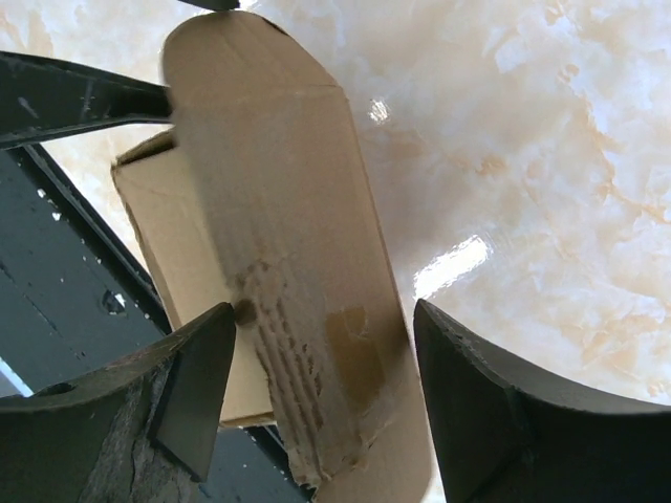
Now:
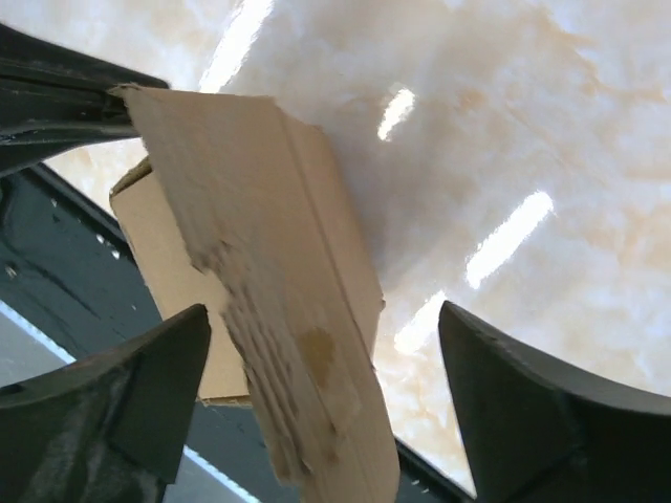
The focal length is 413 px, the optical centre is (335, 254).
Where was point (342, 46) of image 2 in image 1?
[381, 71]
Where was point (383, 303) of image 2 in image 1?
hidden
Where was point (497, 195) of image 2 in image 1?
[491, 265]
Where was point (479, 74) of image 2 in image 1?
[508, 144]
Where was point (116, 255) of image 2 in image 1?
[57, 216]
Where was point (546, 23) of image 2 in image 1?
[584, 116]
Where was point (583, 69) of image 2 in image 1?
[604, 170]
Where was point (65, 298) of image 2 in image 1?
out of view
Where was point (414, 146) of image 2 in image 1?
[425, 194]
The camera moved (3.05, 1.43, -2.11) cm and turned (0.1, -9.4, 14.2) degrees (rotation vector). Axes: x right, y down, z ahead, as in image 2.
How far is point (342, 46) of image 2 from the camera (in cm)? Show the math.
Same point in image 1: (381, 71)
Lens distortion: small
With the camera's turn undone = (381, 71) rotated by (-0.1, 9.4, -14.2) degrees = (403, 53)
Shift in x = 403 - 342 = 61 px
Pixels from centre = 403 - 335 = 68 px
Depth = (focal length * move right - pixels from centre * move ahead) / shift = (413 * 3.05 - 68 * (-2.11)) / 61 = (1259.65 - (-143.48)) / 61 = 1403.13 / 61 = 23.0 cm
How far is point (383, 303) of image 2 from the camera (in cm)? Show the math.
Same point in image 1: hidden, so can't triangulate
Depth ~ 26.7 cm
